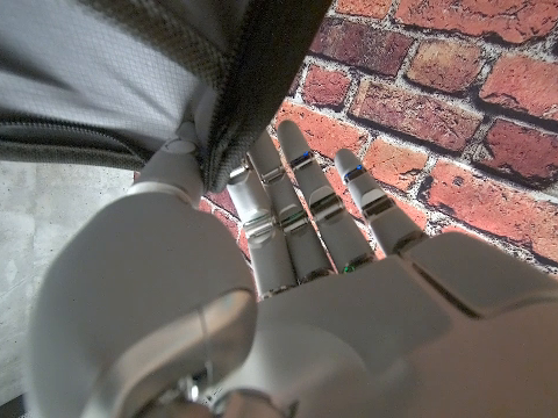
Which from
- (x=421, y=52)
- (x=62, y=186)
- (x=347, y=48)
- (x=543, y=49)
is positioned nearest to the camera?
(x=543, y=49)

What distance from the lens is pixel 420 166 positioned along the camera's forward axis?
37.3 centimetres

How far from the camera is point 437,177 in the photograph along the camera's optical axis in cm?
36.2

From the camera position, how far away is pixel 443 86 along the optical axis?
357mm

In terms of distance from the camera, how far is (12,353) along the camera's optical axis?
0.951m

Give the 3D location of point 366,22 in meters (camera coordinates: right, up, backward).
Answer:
(0.139, 0.270, -0.411)

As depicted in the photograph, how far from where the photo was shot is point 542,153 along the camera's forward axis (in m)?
0.306

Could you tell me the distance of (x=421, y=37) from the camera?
371 millimetres

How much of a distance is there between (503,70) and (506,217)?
6.76 inches

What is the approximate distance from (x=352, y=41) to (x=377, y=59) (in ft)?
0.176

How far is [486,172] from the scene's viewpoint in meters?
0.333

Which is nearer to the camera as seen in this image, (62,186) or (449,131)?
(449,131)

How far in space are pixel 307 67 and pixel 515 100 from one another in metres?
0.310

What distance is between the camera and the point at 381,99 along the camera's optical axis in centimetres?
40.2

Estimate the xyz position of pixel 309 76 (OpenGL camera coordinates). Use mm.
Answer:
(56, 220, -470)

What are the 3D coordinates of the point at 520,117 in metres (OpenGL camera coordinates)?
(0.302, 0.104, -0.317)

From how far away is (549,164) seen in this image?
0.303 m

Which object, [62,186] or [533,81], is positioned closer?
[533,81]

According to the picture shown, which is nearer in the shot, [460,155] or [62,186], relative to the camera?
[460,155]

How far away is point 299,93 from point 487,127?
0.296 metres

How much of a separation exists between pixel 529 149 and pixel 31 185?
44.90 inches

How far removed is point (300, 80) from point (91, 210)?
0.885 meters

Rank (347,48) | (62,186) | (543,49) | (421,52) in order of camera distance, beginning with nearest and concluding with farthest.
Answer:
(543,49)
(421,52)
(347,48)
(62,186)
